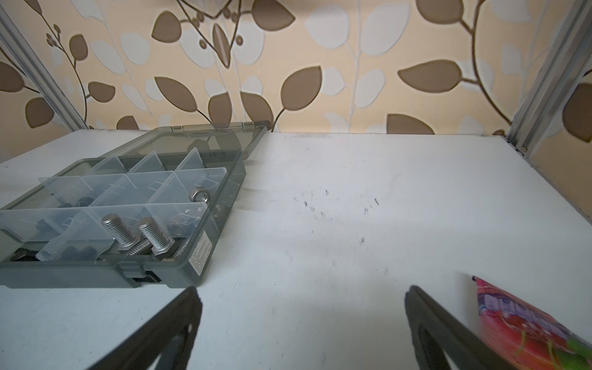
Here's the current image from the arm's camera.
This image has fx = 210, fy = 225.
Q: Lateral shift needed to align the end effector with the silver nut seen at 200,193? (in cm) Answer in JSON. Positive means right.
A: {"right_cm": -13.9}
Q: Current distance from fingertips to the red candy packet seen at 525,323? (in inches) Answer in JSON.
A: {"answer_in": 5.9}
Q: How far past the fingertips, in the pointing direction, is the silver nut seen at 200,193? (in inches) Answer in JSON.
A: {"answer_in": 7.3}
